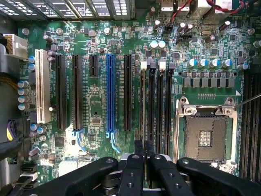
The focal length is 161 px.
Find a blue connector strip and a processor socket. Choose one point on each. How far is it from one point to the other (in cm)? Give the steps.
Blue connector strip: at (109, 94), depth ~ 19.0 cm
Processor socket: at (205, 136), depth ~ 19.5 cm
Gap across the image ~ 12.7 cm
Depth gap = 19.5 - 19.0 = 0.5 cm
Straight-line distance = sqrt(gap across the image**2 + depth gap**2) = sqrt(12.7**2 + 0.5**2) = 12.7 cm
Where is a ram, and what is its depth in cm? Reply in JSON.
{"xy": [142, 101], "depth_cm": 19.3}
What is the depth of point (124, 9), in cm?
16.4
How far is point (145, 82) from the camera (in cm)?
19.2
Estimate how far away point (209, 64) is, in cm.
18.9
